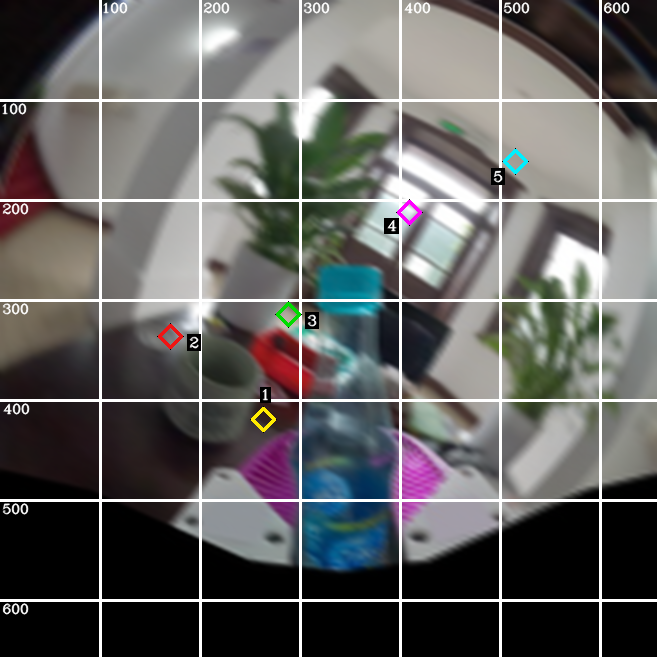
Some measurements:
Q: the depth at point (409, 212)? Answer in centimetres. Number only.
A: 345
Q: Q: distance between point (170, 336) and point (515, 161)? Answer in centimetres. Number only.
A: 415
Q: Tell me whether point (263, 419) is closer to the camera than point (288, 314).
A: Yes
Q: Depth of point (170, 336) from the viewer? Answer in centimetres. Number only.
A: 41
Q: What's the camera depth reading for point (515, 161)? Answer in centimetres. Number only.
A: 256
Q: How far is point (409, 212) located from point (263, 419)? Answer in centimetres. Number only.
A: 372
